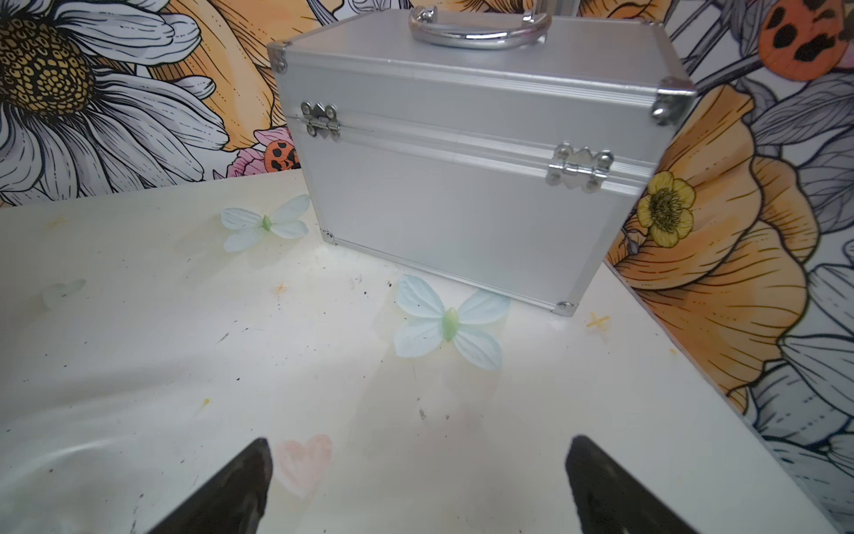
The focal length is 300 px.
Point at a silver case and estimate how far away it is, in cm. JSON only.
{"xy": [462, 184], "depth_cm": 21.6}
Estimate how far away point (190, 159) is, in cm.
40.0
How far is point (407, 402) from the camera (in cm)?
21.3
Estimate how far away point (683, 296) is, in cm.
26.4
